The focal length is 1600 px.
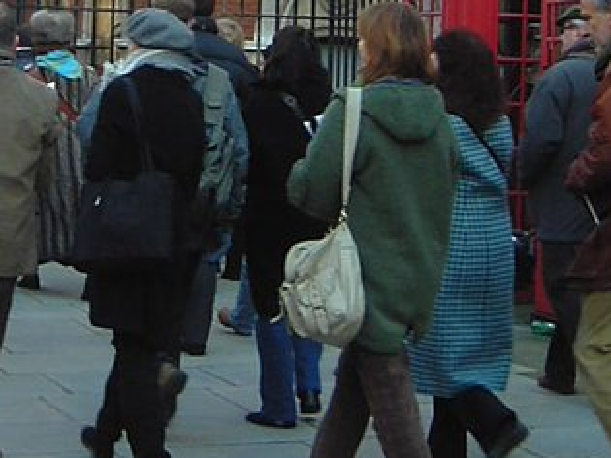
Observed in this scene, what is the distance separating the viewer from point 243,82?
8191mm

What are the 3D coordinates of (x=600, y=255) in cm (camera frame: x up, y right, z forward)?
(-9, 105, 583)

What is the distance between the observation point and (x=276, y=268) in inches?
281

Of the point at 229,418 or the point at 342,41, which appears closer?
the point at 229,418

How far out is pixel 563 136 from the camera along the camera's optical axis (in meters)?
7.92

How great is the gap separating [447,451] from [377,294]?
4.81 ft

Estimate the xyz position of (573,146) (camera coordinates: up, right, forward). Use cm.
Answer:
(41, 131, 791)

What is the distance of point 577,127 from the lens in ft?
26.0

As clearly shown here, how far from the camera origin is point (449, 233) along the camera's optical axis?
5.75m

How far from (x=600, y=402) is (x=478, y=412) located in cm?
59

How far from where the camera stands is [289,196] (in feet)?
18.6

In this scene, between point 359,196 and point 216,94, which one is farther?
point 216,94

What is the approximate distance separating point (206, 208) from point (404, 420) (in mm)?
1418

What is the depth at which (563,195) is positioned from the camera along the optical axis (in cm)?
806

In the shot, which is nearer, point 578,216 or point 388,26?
point 388,26

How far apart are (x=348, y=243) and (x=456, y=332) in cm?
103

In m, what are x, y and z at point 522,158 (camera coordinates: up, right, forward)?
(0.35, 1.07, 8.01)

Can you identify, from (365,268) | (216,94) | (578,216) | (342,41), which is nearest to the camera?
(365,268)

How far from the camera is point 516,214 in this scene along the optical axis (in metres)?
10.9

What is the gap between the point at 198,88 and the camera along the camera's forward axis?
21.8 feet

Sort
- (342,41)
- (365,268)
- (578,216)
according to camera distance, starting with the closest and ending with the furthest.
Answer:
(365,268)
(578,216)
(342,41)

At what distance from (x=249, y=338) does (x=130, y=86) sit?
4.08 metres

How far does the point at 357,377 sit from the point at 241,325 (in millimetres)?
4409
